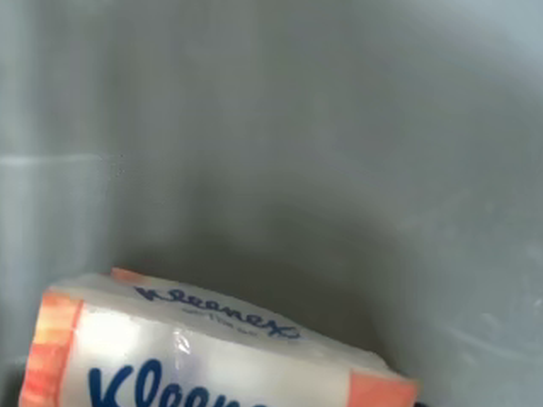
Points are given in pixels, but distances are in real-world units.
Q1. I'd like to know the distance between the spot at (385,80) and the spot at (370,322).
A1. 4.4 centimeters.

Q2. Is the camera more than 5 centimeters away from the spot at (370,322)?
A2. Yes.

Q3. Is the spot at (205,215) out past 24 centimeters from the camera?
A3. No.

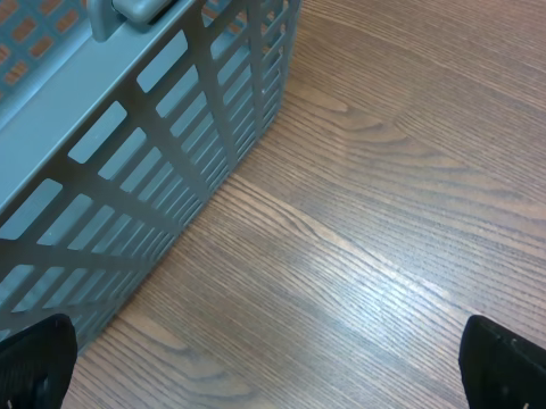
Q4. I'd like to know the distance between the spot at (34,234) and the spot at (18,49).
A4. 30.2 centimeters.

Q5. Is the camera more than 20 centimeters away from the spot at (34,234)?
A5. No.

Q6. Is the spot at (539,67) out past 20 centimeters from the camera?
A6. Yes.

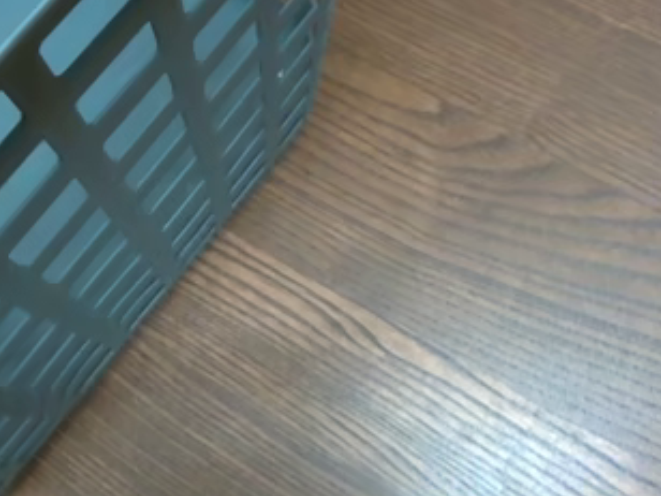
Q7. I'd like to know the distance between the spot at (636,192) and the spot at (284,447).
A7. 22.6 centimeters.

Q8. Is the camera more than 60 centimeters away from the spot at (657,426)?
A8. No.

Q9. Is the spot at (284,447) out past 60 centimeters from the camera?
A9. No.

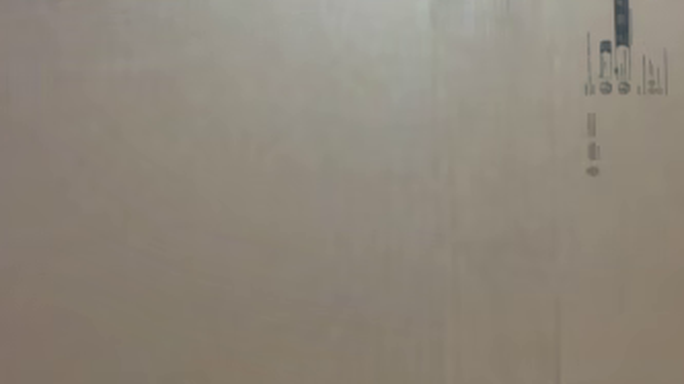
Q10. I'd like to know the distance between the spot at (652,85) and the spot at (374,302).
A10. 43.3 centimeters.

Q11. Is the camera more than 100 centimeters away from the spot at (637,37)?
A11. No.

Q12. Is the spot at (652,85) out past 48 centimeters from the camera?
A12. Yes.

